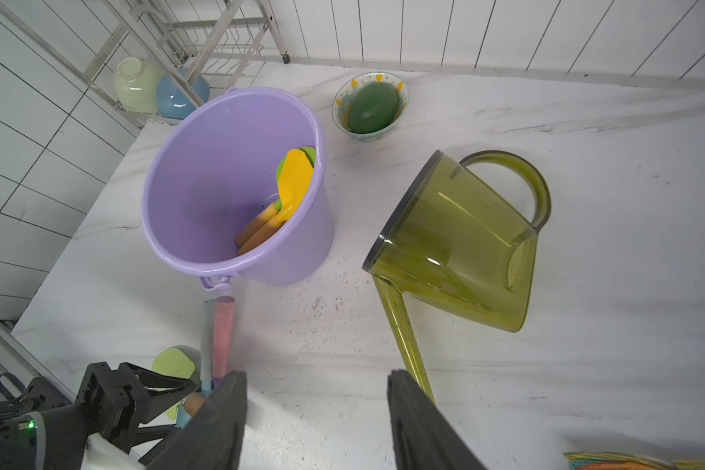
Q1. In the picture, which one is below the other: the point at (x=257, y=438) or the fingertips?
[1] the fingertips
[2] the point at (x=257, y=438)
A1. 2

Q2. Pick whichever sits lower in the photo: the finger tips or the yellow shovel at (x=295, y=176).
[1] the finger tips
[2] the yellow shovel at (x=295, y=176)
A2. 1

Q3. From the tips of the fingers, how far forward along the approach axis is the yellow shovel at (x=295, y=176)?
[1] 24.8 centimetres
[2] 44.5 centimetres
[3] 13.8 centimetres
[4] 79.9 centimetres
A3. 1

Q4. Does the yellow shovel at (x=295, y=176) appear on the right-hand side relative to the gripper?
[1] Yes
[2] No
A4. 2

